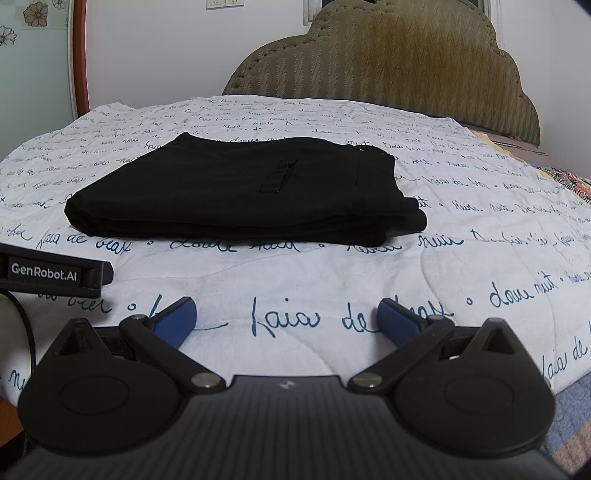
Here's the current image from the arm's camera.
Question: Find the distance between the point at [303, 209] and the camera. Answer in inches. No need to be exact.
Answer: The camera is 7 inches from the point at [303, 209].

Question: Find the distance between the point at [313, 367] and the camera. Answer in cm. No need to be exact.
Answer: Close to 12 centimeters.

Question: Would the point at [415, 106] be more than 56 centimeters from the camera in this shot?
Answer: Yes

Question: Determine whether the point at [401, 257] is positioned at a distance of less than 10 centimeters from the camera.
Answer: No

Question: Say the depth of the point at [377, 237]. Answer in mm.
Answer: 189 millimeters from the camera.

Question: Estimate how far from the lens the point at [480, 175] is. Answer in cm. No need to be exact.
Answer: The camera is 32 centimeters from the point at [480, 175].

